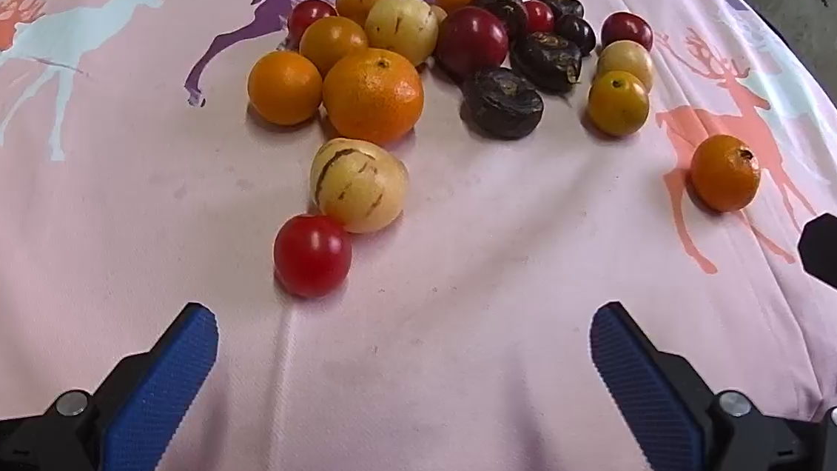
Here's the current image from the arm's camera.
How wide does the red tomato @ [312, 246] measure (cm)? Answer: 3 centimetres, roughly.
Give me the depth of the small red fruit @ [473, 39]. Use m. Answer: Maybe 0.24 metres.
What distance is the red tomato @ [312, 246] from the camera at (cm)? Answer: I'd estimate 16 centimetres.
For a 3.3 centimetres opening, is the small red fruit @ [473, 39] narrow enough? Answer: No
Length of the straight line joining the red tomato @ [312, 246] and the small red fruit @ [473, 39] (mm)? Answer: Best guess: 147 millimetres.
